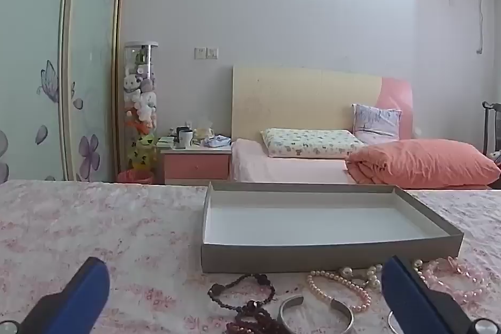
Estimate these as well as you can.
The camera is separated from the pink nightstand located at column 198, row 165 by 216 centimeters.
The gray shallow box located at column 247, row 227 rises 4 centimeters from the table.
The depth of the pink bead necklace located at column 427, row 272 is 32 centimeters.
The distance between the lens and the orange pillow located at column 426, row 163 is 132 centimeters.
